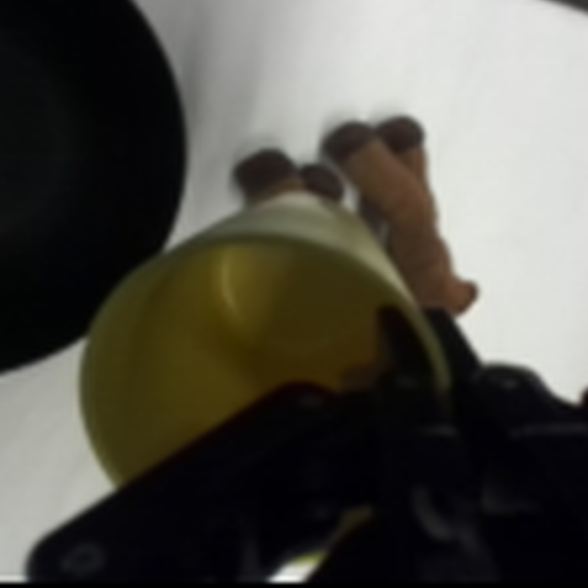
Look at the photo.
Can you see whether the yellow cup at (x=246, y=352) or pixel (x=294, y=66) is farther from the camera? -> Pixel (x=294, y=66)
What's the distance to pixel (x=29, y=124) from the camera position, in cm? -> 29.0 centimeters
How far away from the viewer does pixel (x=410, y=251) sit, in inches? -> 13.8 inches
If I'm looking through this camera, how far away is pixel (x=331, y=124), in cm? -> 36.1 centimeters
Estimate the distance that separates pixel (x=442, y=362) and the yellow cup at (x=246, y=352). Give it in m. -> 0.090 meters
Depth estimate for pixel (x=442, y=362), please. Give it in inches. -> 5.0 inches
